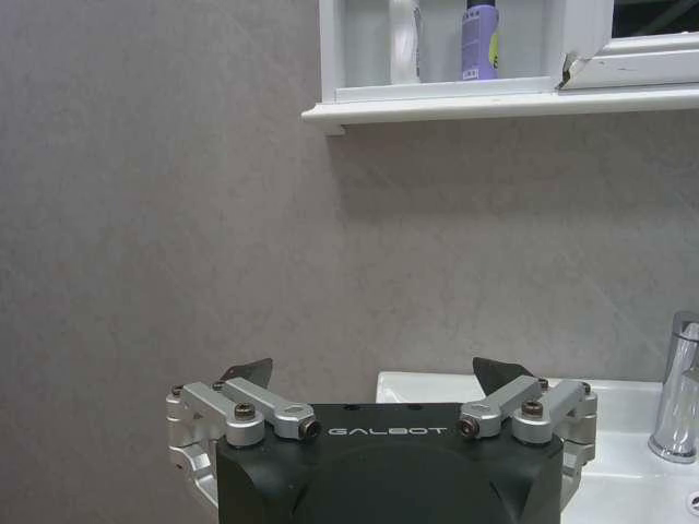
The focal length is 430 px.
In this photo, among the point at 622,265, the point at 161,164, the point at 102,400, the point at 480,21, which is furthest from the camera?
the point at 102,400

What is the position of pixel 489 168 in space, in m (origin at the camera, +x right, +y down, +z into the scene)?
(0.196, -0.141, 0.605)

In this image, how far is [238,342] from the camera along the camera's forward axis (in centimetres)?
71.8

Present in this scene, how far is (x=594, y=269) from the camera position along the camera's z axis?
1.986ft

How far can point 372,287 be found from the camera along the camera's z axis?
66.3cm

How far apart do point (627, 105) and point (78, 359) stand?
92.5cm

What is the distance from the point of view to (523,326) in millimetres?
636

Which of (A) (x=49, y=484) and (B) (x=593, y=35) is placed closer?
(B) (x=593, y=35)

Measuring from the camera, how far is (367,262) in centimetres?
65.8

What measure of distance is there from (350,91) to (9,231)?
66.6 cm

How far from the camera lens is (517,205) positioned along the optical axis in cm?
60.8

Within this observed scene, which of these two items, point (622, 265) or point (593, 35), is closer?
point (593, 35)

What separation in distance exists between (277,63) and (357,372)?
48.9cm

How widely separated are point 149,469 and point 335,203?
609 millimetres

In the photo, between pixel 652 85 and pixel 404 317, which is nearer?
pixel 652 85

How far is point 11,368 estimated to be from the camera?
80.3 cm

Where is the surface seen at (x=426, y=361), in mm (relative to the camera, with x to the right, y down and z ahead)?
(117, 146, 670)

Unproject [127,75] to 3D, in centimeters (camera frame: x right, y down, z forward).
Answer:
(-35.3, -30.4, 67.2)

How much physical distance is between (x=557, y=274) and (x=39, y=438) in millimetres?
974

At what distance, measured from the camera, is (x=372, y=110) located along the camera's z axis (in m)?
0.496

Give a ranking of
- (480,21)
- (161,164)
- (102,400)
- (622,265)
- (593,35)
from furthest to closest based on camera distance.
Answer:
(102,400) > (161,164) > (622,265) > (480,21) > (593,35)

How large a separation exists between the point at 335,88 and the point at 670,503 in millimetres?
649

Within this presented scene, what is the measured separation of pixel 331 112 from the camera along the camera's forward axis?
0.505 meters
